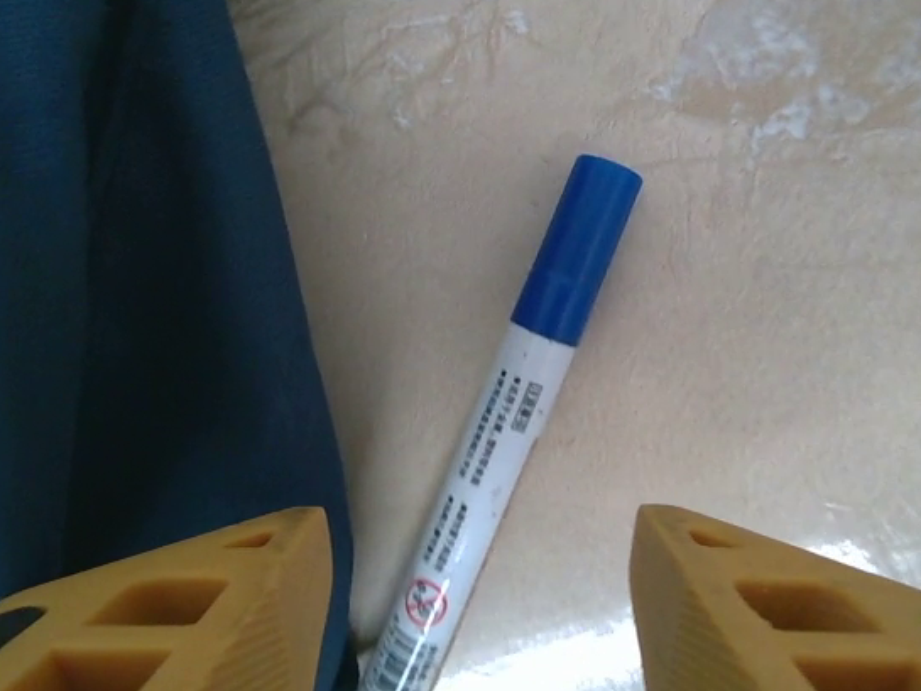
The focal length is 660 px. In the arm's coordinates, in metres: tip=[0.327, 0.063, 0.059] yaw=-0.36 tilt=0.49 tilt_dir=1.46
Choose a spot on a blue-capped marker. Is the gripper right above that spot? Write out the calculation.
Blue-capped marker: pixel (526, 421)
Where the gripper would land: (512, 493)
Gap right in the picture ≈ 0.003 m
Gap up in the picture ≈ 0.014 m
Picture right, in the arm's axes = (cos(yaw), sin(yaw)) = (cos(-0.36), sin(-0.36)) = (0.936, -0.352)
Picture up, in the arm's axes = (-sin(yaw), cos(yaw)) = (0.352, 0.936)
Move = gap right × picture right + gap up × picture up = 0.003 × (0.936, -0.352) + 0.014 × (0.352, 0.936) = (0.008, 0.012) m
New position = tip + move = (0.327, 0.063) + (0.008, 0.012) = (0.335, 0.075) m
Distance to move = √(0.008² + 0.012²) = 0.014 m
Lined up (within 0.02 m)? 0.014 < 0.02, so yes
